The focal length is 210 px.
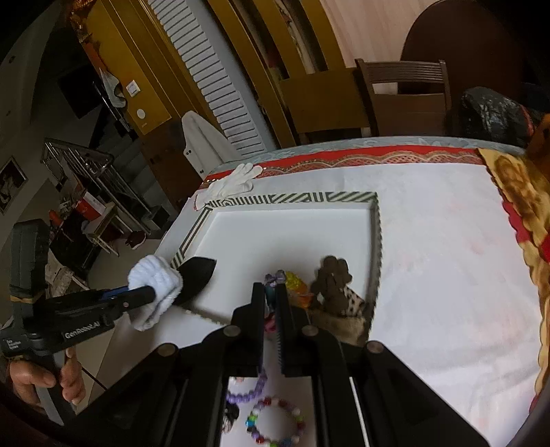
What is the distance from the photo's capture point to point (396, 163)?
347 mm

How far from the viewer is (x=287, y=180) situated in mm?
441

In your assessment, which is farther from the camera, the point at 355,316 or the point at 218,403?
the point at 355,316

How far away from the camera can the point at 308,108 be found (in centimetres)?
77.6

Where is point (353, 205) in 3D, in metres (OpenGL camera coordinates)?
(0.138, 0.047, -0.309)

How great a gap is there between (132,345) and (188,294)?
0.185 meters

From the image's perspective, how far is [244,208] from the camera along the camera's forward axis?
41.2 cm

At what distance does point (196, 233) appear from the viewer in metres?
0.406

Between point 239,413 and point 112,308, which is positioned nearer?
point 112,308

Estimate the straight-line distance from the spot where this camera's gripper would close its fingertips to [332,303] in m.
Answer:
0.120

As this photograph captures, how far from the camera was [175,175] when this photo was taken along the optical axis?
1.066 meters

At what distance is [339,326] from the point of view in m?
0.188

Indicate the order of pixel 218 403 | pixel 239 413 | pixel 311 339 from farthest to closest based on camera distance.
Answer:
1. pixel 239 413
2. pixel 311 339
3. pixel 218 403

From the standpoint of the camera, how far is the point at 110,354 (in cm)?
31.0

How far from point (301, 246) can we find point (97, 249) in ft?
11.892

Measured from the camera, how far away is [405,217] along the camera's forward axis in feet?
0.889

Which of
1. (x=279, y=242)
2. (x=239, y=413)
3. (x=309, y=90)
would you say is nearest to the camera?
(x=239, y=413)

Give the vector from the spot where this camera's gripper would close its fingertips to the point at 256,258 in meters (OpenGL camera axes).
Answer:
(-0.016, 0.000, -0.203)

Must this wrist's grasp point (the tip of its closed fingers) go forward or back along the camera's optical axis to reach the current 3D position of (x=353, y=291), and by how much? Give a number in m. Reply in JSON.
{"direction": "forward", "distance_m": 0.108}

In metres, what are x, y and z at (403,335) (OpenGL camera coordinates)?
(0.154, -0.112, -0.179)

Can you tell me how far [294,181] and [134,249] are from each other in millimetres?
2338

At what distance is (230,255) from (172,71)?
1.017m

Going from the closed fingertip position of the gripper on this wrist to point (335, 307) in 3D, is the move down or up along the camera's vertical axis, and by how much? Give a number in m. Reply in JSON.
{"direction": "down", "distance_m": 0.043}

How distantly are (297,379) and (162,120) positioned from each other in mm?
1237

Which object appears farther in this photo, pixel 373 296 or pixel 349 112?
pixel 349 112

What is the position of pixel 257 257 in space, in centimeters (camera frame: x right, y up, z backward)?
(-1.3, -3.5, -33.1)

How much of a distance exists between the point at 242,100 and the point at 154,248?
1676 mm
